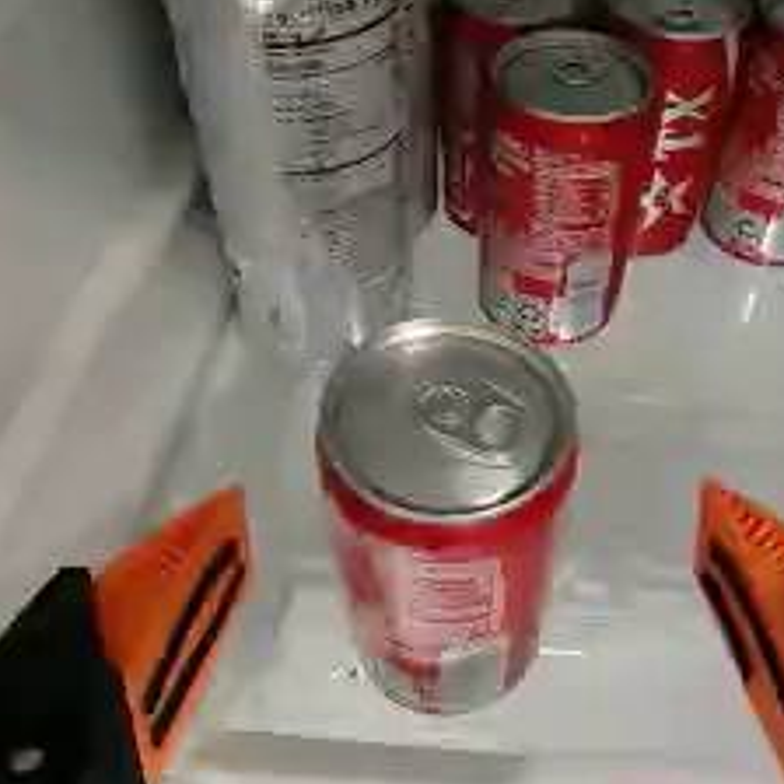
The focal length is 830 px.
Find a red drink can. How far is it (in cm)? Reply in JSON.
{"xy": [442, 551], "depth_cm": 16.6}
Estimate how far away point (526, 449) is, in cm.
16.8
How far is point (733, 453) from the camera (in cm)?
47.9
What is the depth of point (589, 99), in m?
0.257
